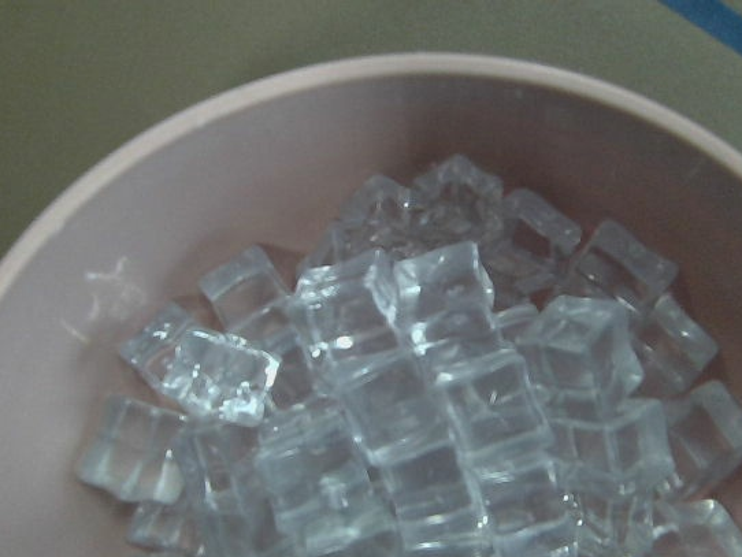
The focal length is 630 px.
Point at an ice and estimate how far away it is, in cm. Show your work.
Position in the image: (129, 457)
Opposite edges: (122, 498), (153, 407)
Size in pixels = √((153 − 122)² + (498 − 407)²) = 96 px
True size ≈ 2.5 cm
Depth = focal length × true size ÷ size in pixels = 630 × 2.5 ÷ 96 = 16.4 cm
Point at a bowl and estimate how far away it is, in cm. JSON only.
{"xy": [256, 164], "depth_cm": 13.5}
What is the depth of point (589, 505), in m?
0.165
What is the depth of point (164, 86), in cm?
20.0
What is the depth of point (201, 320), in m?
0.170
